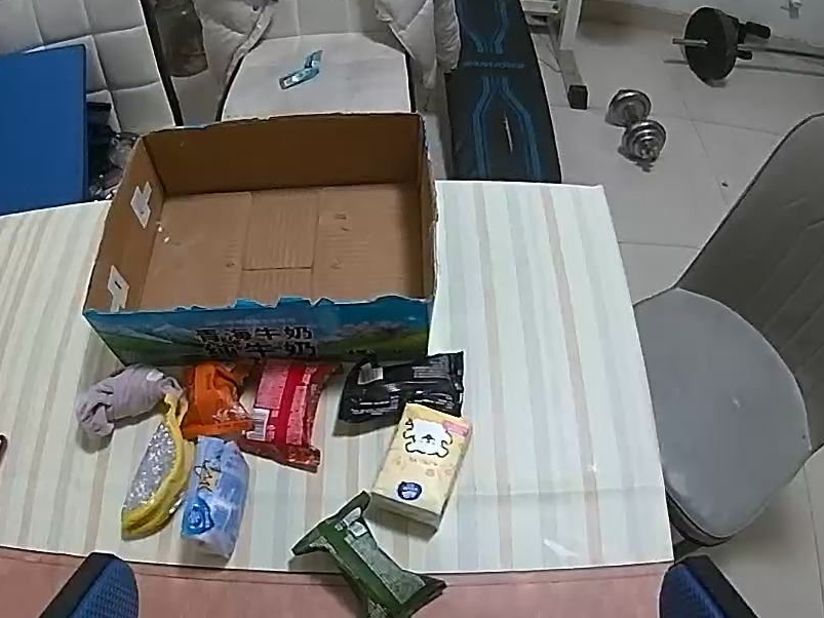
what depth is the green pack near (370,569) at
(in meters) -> 0.504 meters
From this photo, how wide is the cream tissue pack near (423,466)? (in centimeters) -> 6.5 centimeters
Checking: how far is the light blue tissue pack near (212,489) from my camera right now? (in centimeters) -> 53.0 centimeters
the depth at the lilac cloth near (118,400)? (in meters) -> 0.594 meters
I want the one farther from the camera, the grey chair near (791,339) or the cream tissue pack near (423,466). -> The grey chair
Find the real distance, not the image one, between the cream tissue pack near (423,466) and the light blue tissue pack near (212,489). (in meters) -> 0.185 meters
